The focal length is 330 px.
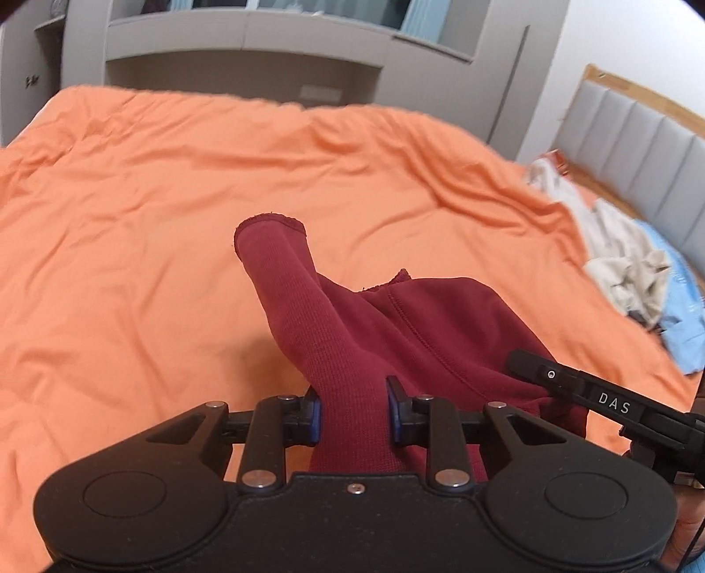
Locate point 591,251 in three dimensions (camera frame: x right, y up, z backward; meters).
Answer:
(0.580, 0.132, -0.660)

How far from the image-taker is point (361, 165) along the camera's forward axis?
67.9 cm

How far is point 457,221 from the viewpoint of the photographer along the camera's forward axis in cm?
66.1

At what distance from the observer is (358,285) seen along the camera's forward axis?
0.436m

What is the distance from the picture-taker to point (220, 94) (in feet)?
4.687

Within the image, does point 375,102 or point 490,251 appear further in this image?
point 375,102

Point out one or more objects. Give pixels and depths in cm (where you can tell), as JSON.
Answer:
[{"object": "dark red garment", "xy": [396, 326]}, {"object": "grey padded headboard", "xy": [652, 141]}, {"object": "orange bedspread", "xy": [154, 199], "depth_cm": 48.0}]

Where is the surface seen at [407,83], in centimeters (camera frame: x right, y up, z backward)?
(25.3, 111.7, -138.8)

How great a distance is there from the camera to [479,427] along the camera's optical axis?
0.308ft

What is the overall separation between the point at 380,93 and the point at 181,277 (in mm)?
1491

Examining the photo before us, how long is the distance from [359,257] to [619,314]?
0.520 meters

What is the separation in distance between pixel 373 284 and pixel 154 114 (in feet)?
2.586

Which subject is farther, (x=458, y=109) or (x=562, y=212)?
(x=458, y=109)

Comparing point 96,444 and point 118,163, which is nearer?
point 96,444

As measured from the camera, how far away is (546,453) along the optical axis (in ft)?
0.207

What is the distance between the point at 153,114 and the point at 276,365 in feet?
2.701

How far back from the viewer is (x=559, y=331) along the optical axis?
44.5 cm

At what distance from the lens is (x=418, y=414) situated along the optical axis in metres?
0.104
